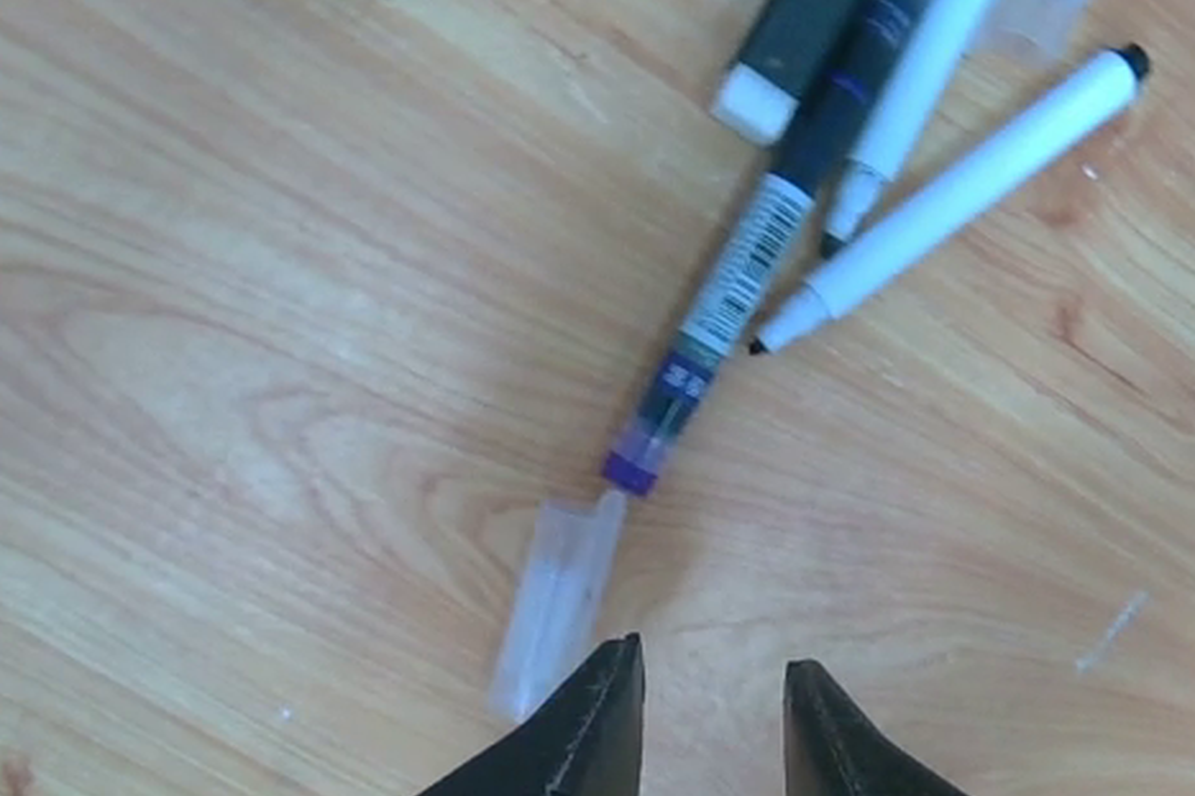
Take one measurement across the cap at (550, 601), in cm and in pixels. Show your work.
True size ≈ 1.5 cm
Opposite edges: (516, 591), (595, 614)
Apparent size = √((595 - 516)² + (614 - 591)²) = 82 px
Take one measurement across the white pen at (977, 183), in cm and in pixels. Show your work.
True size ≈ 8.5 cm
Opposite edges: (753, 354), (1146, 55)
Apparent size = √((1146 - 753)² + (354 - 55)²) = 494 px
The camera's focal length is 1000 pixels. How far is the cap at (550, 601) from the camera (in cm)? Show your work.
Depth = focal length · true size / apparent size = 1000 · 1.5 / 82 = 18.3 cm
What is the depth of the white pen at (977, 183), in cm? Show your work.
Depth = focal length · true size / apparent size = 1000 · 8.5 / 494 = 17.2 cm
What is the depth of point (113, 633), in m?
0.171
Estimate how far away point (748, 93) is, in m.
0.159
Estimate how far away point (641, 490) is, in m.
0.174
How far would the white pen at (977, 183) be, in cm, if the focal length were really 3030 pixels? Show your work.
Depth = focal length · true size / apparent size = 3030 · 8.5 / 494 = 52.1 cm
